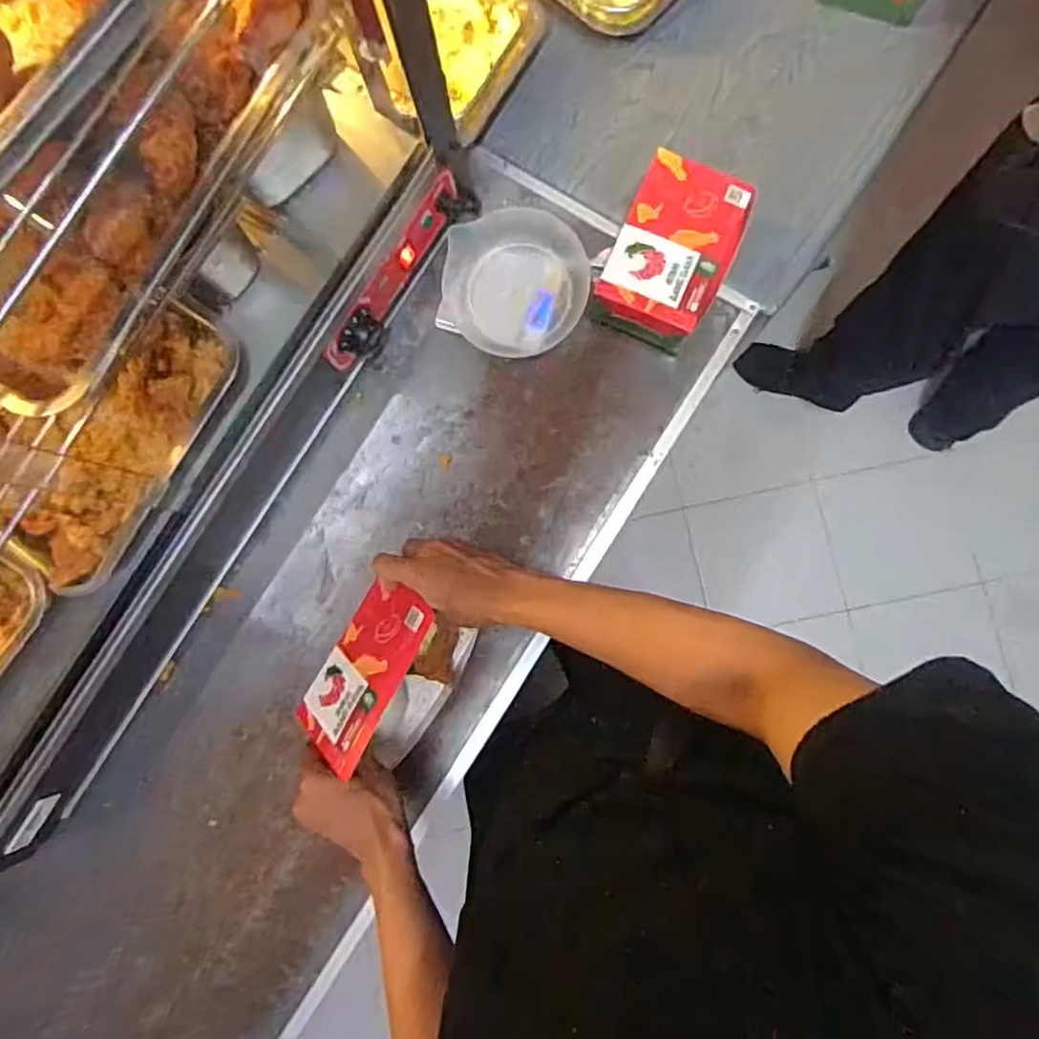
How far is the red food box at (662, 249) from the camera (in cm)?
71.7
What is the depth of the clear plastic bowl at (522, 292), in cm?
73.5
